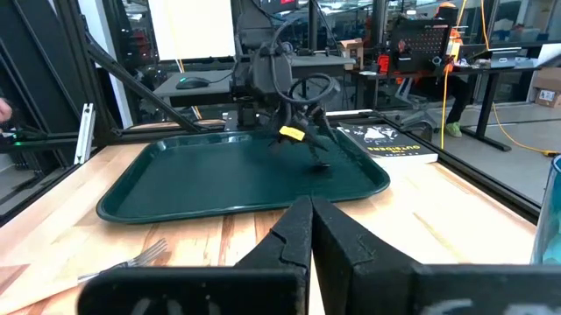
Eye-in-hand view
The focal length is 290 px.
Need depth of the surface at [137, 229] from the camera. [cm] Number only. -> 39.5
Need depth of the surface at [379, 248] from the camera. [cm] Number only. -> 6.6
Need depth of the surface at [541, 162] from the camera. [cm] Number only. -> 238.6
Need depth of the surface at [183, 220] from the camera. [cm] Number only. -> 40.2
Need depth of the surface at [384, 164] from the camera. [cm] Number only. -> 53.7
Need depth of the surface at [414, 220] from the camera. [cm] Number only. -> 39.3
